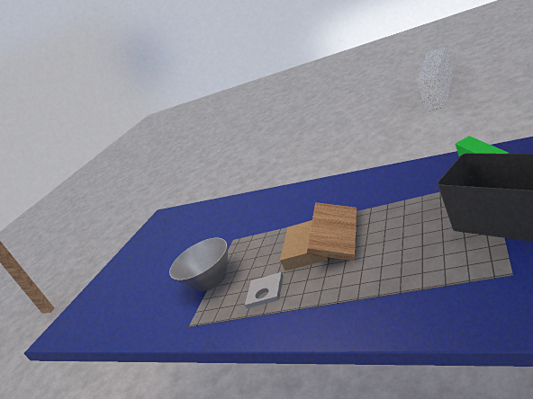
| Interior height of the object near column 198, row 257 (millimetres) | 56 millimeters |
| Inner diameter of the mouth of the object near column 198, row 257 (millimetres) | 132 millimeters |
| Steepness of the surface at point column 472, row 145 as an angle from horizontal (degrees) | 1 degree |
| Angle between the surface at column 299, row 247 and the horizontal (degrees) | 0 degrees |
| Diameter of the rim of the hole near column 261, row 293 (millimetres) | 28 millimeters |
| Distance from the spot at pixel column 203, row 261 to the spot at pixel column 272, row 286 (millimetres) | 233 millimeters |
